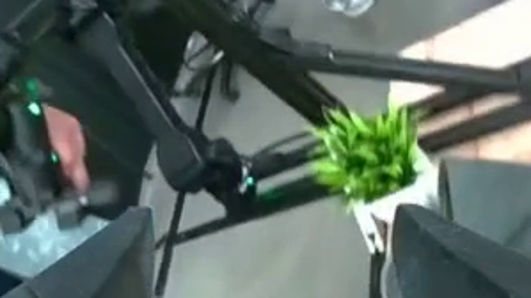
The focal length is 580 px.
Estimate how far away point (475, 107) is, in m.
0.667
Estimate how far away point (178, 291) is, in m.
2.447
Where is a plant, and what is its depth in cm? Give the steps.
Pixel: (364, 167)
Edges: (316, 161), (417, 155)
Apparent span = √((417 - 316)² + (161 - 155)²) = 101 px
Real span ≈ 10.4 cm
Distance from the camera = focal length · real span / apparent span = 580 · 10.4 / 101 = 59.7 cm
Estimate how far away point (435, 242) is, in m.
0.087
